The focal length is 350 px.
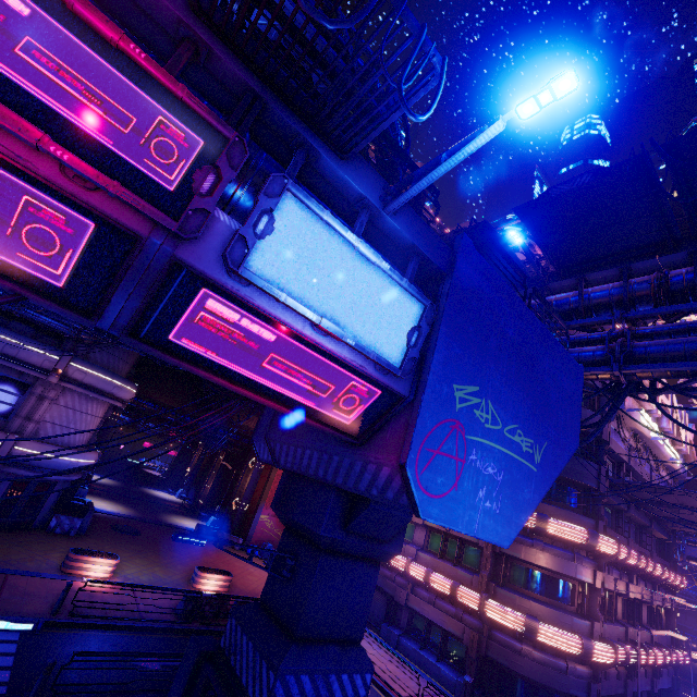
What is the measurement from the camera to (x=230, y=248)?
4.59 metres

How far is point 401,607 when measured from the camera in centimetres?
2200

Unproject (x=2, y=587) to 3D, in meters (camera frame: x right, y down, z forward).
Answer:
(-13.43, 9.28, 13.53)

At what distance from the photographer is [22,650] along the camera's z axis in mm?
11016

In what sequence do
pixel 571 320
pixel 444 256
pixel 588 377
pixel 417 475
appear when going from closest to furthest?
pixel 417 475 → pixel 444 256 → pixel 588 377 → pixel 571 320

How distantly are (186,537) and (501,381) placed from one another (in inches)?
315

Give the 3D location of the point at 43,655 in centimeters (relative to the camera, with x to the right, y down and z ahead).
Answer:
(-976, 979, 1113)

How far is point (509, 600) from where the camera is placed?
1769 centimetres

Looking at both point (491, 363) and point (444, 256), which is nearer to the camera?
point (444, 256)

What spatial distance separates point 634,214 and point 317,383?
13.3 m

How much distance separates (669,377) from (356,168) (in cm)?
1280

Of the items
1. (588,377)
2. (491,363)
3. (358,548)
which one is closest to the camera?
(491,363)

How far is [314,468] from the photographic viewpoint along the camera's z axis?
9.03 meters

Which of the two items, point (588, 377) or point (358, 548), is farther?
point (588, 377)

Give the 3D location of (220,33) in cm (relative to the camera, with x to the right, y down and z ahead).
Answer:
(-180, -444, 491)

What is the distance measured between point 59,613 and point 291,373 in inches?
611

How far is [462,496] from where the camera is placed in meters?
7.06

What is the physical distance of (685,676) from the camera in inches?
1645

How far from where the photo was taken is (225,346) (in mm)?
5430

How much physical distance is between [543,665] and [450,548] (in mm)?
6576

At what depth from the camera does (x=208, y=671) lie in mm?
8398

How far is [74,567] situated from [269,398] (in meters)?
18.0

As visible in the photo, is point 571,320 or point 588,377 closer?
point 588,377
